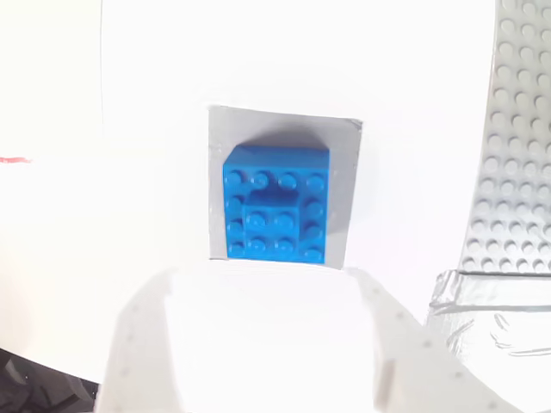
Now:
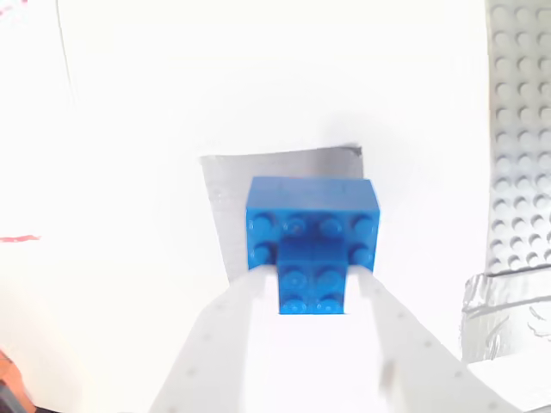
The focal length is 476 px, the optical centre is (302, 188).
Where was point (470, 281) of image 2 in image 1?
[442, 276]
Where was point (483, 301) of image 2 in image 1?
[452, 298]
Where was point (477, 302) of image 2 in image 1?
[445, 298]
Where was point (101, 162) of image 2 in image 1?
[112, 94]
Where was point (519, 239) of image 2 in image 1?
[495, 242]
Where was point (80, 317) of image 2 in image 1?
[53, 251]
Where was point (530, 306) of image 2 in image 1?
[496, 314]
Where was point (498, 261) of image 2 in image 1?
[471, 259]
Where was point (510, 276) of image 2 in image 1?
[481, 278]
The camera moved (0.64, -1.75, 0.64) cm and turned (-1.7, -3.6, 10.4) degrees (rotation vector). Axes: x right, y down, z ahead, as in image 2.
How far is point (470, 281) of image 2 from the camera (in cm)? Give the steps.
Match in image 1: (442, 276)
Lens distortion: too large to triangulate
Depth by eye: about 16.3 cm
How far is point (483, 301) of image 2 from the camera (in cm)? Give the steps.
Match in image 1: (452, 298)
Lens distortion: too large to triangulate
Depth by eye: about 16.6 cm
